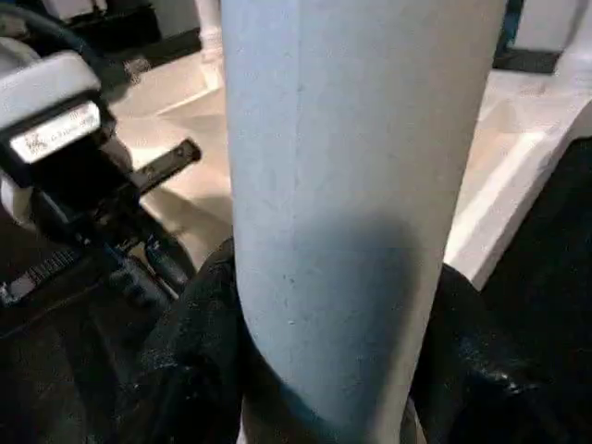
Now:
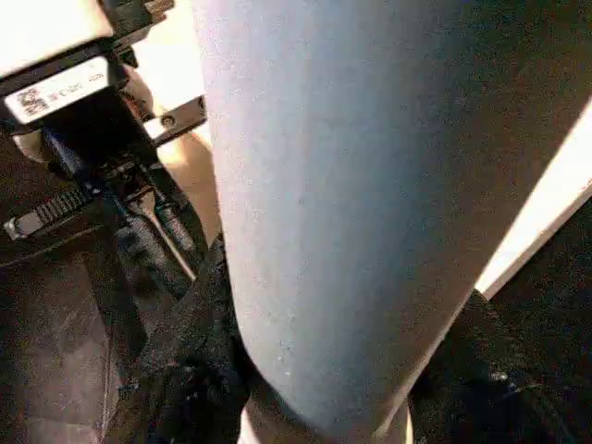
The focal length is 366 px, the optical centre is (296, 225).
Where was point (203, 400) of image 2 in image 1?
on the gripper
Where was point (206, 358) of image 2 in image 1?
on the gripper
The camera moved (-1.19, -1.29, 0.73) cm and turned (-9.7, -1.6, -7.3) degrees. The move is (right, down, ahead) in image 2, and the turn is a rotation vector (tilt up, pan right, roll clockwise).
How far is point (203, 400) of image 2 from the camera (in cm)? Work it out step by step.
In image 1: it moves with the camera, so can't triangulate
Depth ≈ 6.8 cm
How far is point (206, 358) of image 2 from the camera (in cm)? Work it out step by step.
In image 1: it moves with the camera, so can't triangulate
Depth ≈ 7.1 cm
